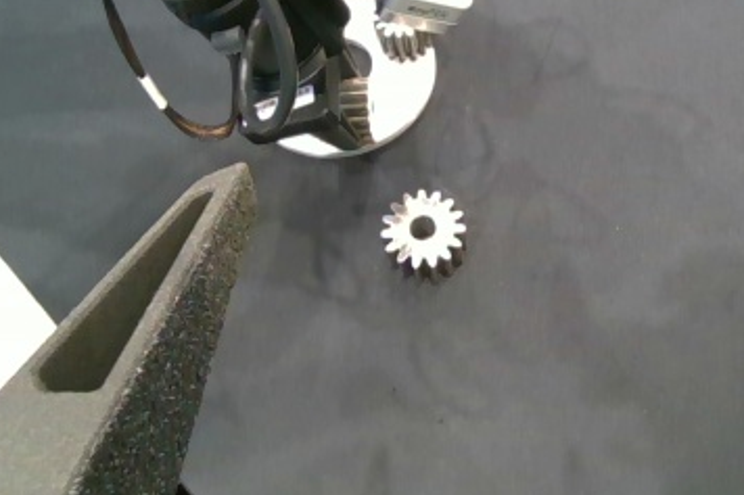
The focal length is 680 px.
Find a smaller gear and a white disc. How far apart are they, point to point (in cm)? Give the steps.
Smaller gear: pixel (427, 228), depth ~ 42.8 cm
White disc: pixel (398, 78), depth ~ 46.9 cm
Offset in the image plane ~ 10.5 cm
Depth offset = 46.9 - 42.8 = 4.1 cm
Distance = sqrt(offset in the image plane**2 + depth offset**2) = sqrt(10.5**2 + 4.1**2) = 11.3 cm
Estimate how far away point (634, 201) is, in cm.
43.4
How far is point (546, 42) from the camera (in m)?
0.483
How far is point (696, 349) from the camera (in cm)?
39.7
